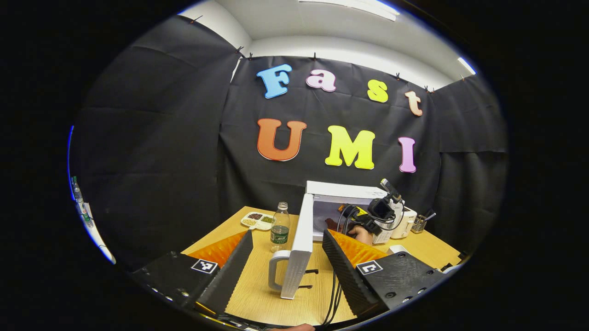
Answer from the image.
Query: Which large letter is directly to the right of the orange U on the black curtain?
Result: The yellow letter M is directly to the right of the U.
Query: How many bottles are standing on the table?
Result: One
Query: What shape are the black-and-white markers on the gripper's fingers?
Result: Square
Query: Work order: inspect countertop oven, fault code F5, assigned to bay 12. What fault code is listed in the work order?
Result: F5
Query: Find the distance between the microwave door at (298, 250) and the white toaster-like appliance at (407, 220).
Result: approx. 61.2 centimeters
